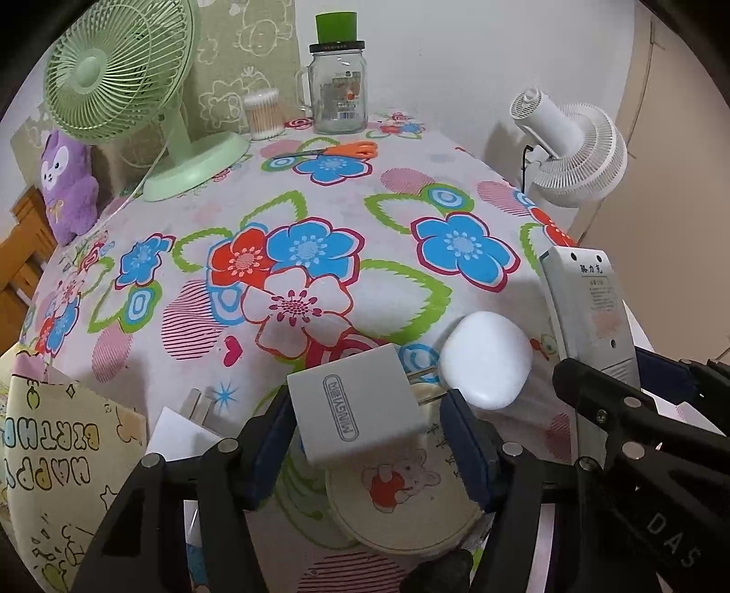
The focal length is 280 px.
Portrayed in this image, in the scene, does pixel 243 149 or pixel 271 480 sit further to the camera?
pixel 243 149

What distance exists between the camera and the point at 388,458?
0.365ft

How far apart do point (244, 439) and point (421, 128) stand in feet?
1.423

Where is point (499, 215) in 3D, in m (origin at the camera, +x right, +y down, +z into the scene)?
(0.118, -0.093, 0.220)

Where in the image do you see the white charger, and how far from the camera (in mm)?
[361,411], 96 mm

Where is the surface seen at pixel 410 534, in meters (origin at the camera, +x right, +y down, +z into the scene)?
(0.018, 0.092, 0.092)

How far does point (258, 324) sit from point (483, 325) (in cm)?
12.7

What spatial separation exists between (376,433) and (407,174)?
0.819ft

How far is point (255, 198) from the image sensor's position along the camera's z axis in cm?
23.9

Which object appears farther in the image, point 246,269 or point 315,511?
point 246,269

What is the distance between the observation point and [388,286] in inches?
6.83

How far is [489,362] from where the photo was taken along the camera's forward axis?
0.127 m

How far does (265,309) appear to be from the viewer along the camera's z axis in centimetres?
16.5

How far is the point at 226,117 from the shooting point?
13.37 inches

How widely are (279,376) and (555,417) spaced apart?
15.4 cm

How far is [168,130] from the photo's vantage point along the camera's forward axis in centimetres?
23.5

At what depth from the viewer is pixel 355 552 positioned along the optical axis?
94mm

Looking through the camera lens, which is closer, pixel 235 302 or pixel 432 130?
pixel 235 302
